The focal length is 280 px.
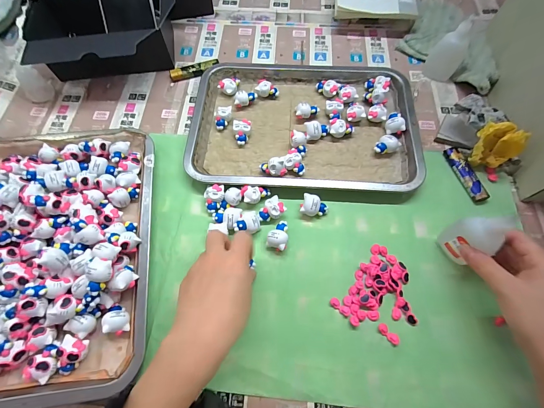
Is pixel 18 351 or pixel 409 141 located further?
pixel 409 141

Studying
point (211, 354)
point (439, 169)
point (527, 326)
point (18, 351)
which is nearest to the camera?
point (211, 354)

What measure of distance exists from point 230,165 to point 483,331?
1.142 ft

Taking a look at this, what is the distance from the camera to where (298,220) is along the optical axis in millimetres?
348

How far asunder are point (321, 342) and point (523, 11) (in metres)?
0.499

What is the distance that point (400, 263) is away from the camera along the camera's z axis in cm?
32.3

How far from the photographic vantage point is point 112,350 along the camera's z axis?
11.43 inches

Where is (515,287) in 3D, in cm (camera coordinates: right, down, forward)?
(21.5, 7.4, 24.6)

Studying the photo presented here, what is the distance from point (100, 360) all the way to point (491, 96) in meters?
0.618

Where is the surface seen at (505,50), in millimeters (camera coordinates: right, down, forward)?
(337, -222, 403)

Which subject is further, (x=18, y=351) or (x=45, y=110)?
(x=45, y=110)

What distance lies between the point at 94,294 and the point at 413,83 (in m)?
0.519

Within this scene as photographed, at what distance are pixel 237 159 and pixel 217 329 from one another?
23.0 centimetres

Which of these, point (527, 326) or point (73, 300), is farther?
point (73, 300)

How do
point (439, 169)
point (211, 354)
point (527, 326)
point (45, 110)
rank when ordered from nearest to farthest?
point (211, 354) → point (527, 326) → point (439, 169) → point (45, 110)

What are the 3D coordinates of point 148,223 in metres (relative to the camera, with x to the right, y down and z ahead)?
(-0.147, 0.023, 0.330)

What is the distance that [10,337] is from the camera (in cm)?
27.7

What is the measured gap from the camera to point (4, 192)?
0.323 m

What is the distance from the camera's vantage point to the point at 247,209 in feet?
1.167

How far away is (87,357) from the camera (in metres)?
0.286

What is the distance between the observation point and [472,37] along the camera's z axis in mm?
447

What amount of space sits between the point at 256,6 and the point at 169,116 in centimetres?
29.5

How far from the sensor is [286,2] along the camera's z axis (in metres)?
0.531
